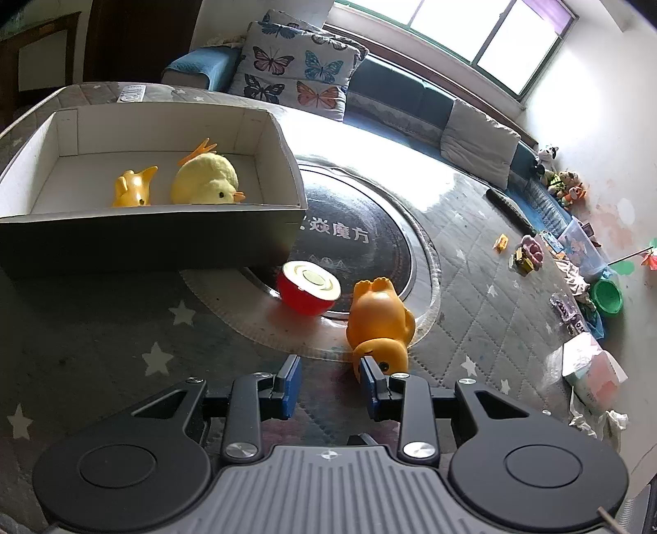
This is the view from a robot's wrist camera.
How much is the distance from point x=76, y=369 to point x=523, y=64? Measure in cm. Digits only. 350
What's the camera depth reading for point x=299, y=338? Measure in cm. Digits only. 24
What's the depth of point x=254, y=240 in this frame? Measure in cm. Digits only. 23
